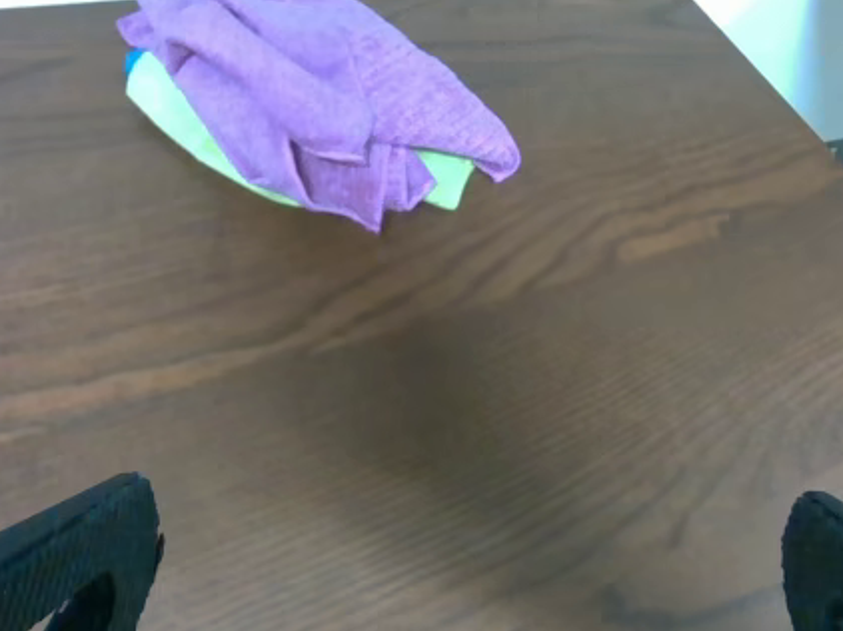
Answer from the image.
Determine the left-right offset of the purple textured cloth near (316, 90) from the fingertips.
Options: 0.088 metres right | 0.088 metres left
0.088 metres left
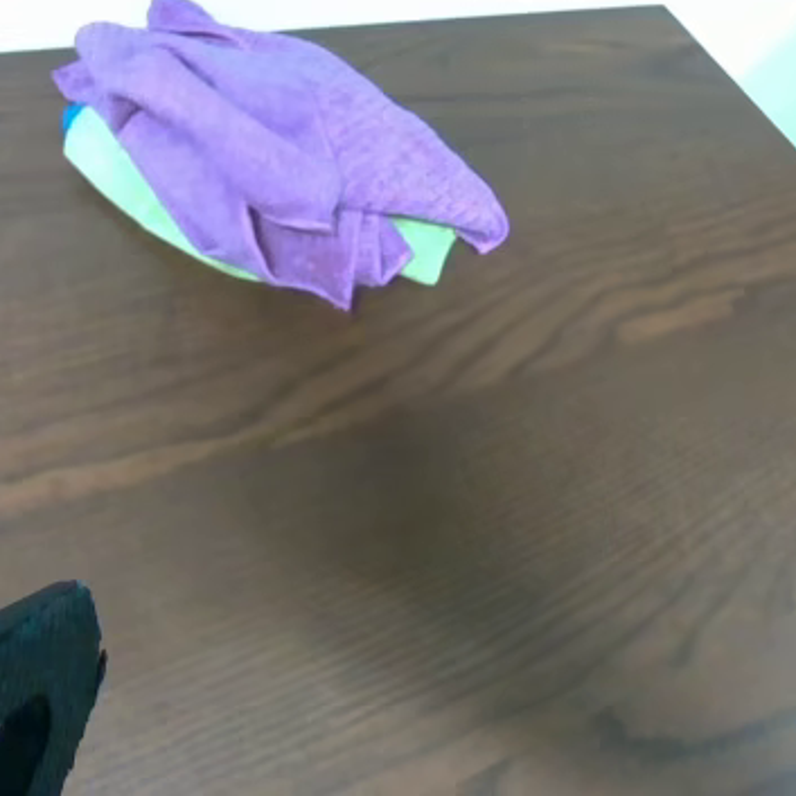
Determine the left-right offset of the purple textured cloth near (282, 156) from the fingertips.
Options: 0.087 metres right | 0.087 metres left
0.087 metres left
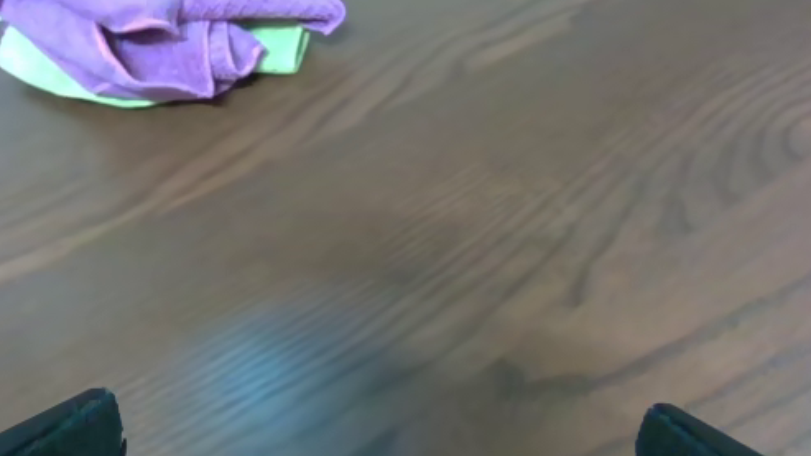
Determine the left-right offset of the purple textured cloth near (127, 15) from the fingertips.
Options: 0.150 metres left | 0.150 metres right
0.150 metres left
